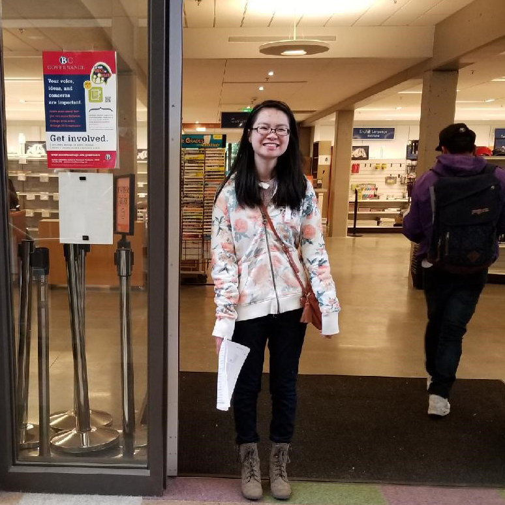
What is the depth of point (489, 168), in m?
2.637
